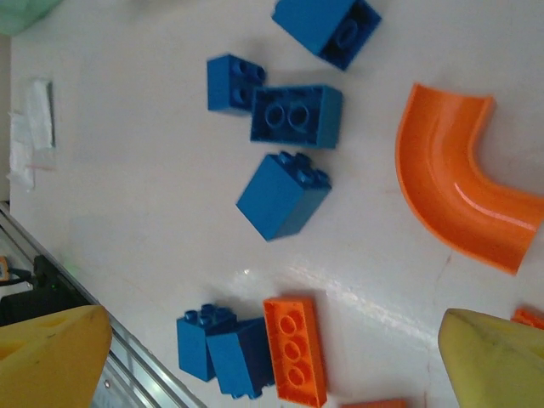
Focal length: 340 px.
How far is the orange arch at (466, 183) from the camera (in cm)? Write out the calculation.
Real span ≈ 8.8 cm
Opposite edges: (416, 83), (513, 275)
Span in the image = √((513 − 416)² + (275 − 83)²) = 215 px
Depth = focal length × real span ÷ span in the image = 340 × 8.8 ÷ 215 = 13.9 cm
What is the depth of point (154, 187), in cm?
30.4
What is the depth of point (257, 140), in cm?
19.6
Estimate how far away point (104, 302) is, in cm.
38.3
